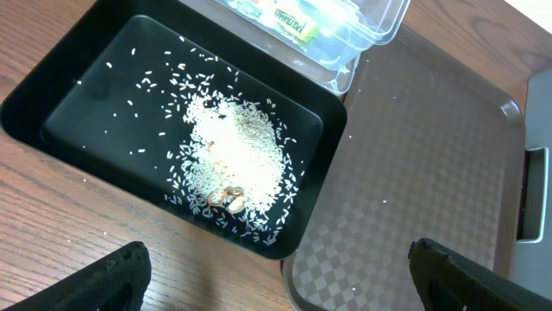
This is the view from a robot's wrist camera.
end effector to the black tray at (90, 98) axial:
199 millimeters
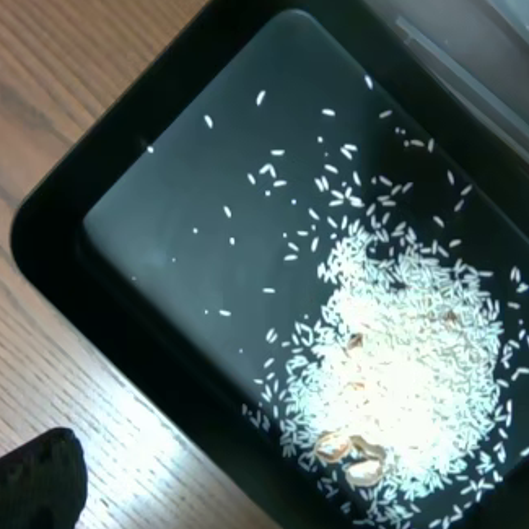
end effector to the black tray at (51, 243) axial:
163 millimeters
